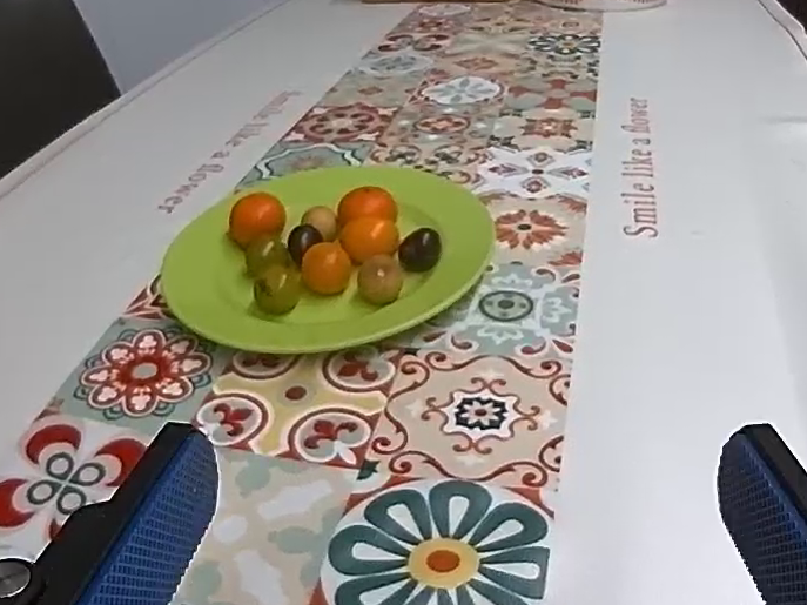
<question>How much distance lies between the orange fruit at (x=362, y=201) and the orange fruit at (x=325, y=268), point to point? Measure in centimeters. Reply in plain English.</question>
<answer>The distance of the orange fruit at (x=362, y=201) from the orange fruit at (x=325, y=268) is about 7.0 cm.</answer>
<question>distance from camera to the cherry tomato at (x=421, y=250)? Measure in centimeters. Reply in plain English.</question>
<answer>Looking through the camera, the cherry tomato at (x=421, y=250) is about 44.8 cm away.</answer>
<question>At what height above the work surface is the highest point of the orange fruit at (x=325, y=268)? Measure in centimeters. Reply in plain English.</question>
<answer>Measured up from the work surface, the highest point of the orange fruit at (x=325, y=268) is at 3.1 cm.</answer>
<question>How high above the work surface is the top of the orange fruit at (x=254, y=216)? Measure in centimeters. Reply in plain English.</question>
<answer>Measured up from the work surface, the highest point of the orange fruit at (x=254, y=216) is at 3.7 cm.</answer>
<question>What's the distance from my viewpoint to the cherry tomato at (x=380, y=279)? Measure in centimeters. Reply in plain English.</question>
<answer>The cherry tomato at (x=380, y=279) is at a depth of 42.1 cm.</answer>
